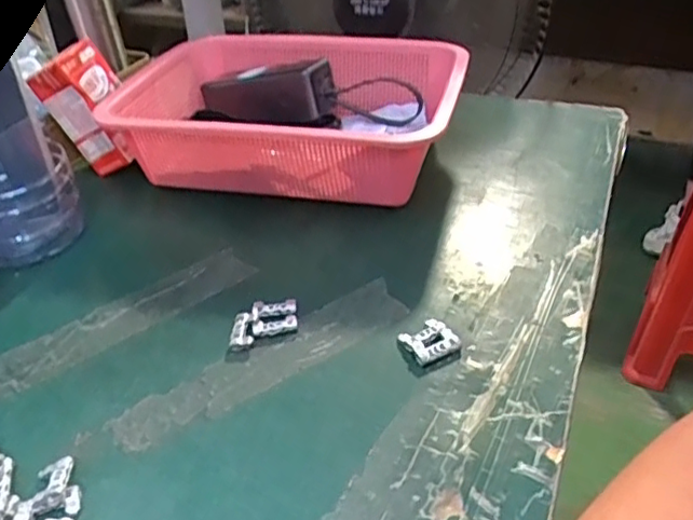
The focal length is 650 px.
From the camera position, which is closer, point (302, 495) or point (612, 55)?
point (302, 495)

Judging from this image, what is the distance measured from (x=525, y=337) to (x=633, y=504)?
0.531 feet

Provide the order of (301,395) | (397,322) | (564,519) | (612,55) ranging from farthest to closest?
1. (612,55)
2. (564,519)
3. (397,322)
4. (301,395)

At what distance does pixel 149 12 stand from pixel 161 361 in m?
1.720

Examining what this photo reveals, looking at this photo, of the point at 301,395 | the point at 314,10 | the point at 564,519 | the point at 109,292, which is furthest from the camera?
the point at 564,519

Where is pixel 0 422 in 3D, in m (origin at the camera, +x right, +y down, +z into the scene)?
(-0.203, 0.095, 0.384)

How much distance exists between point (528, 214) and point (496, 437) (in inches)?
9.09

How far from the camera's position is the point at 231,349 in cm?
42.2

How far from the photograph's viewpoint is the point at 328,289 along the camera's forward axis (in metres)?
0.469

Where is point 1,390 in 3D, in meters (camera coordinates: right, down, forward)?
(-0.214, 0.081, 0.406)

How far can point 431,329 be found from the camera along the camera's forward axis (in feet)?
1.387

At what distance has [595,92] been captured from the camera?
221.1cm

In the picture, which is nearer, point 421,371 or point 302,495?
point 302,495

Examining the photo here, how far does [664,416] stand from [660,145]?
129.2 centimetres

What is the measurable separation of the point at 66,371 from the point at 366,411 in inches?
7.72

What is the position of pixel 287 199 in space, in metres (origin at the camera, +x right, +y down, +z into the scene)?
(-0.050, -0.052, 0.560)

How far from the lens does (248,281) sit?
473 mm

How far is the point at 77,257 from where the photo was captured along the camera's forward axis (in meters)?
0.529

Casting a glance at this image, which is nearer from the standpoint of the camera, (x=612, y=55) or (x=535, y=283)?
(x=535, y=283)

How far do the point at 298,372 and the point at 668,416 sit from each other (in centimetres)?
111.5

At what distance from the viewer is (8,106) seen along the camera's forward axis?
1.617 feet

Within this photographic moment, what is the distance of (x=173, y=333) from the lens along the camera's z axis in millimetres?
438

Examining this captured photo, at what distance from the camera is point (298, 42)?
66.3 centimetres
